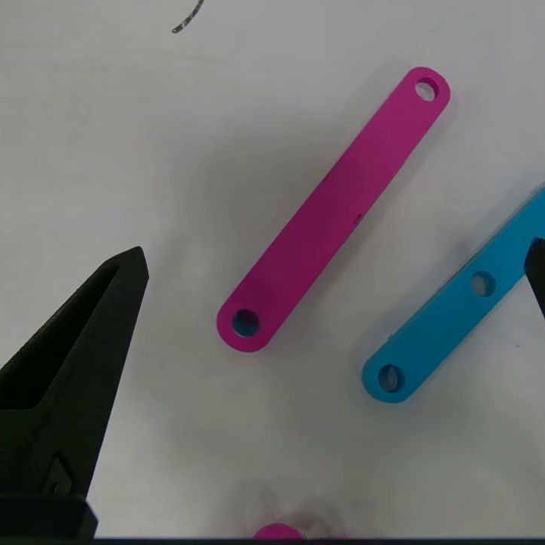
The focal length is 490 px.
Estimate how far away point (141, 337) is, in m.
0.169
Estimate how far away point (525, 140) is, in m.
0.207
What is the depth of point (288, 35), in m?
0.197
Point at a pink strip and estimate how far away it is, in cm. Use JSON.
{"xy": [276, 282], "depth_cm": 16.7}
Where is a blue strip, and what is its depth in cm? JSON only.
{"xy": [404, 362], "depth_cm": 17.4}
